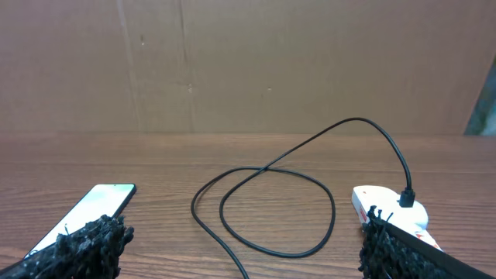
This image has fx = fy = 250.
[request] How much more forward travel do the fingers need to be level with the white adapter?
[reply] 0.150 m
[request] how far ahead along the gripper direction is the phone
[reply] 0.248 m
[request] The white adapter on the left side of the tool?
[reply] no
